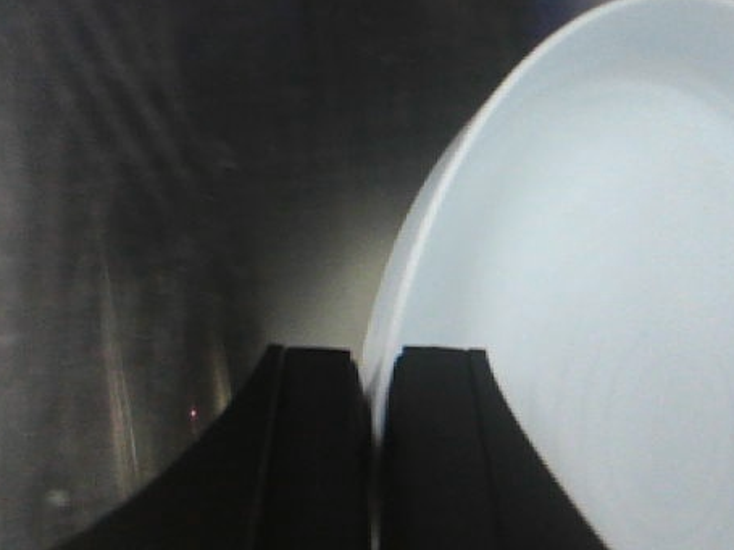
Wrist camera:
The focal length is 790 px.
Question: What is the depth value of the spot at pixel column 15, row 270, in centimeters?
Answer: approximately 22.2 centimeters

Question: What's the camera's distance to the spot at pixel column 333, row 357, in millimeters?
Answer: approximately 109 millimeters

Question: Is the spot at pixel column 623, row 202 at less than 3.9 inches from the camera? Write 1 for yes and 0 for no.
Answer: 0

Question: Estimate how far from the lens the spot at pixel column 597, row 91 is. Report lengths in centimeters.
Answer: approximately 16.0 centimeters

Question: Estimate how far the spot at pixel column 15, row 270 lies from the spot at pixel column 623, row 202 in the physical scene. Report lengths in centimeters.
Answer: approximately 16.2 centimeters

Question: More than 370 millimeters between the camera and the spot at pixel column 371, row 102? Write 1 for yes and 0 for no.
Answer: 0

